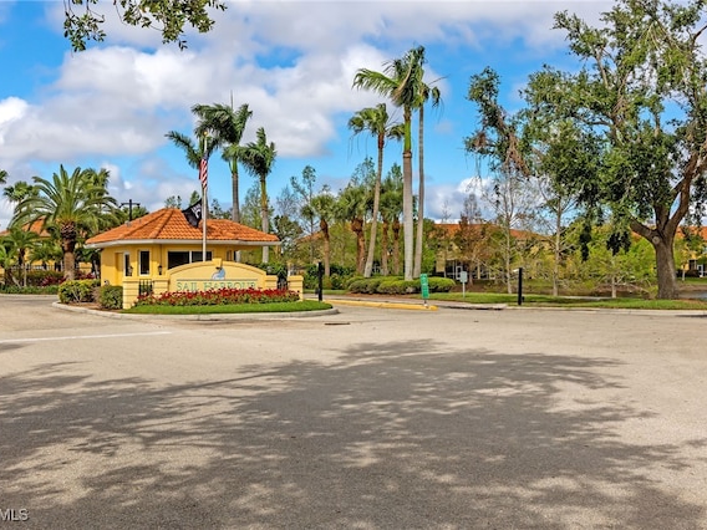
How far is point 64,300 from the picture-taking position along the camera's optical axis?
95.2 feet

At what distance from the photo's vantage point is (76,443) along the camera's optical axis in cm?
611

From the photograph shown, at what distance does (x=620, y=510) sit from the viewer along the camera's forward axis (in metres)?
4.47

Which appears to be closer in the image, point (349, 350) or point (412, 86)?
point (349, 350)

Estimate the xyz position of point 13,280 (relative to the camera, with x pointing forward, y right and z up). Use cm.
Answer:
(4406, -2256, -103)

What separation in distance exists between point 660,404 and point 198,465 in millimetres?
5438

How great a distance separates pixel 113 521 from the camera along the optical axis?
4.26 m

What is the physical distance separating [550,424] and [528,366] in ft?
13.6

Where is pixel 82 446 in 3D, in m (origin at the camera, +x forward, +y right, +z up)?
(6.03, -2.45, -1.64)

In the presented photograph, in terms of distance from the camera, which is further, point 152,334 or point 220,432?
point 152,334

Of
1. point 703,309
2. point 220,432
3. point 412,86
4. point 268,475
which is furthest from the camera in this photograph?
point 412,86

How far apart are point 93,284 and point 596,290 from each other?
36451mm

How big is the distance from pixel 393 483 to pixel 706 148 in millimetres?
24405

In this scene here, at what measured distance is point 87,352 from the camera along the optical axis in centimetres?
1306

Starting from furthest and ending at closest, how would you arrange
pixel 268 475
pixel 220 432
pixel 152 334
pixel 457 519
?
1. pixel 152 334
2. pixel 220 432
3. pixel 268 475
4. pixel 457 519

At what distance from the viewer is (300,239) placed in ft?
199

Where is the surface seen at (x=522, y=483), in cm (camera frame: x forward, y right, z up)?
(500, 125, -162)

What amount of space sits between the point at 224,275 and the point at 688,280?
226ft

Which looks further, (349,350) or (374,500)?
(349,350)

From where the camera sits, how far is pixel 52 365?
1138 centimetres

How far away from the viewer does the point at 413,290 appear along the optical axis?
3729cm

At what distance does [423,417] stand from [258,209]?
5091 centimetres

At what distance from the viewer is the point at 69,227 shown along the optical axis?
35939mm
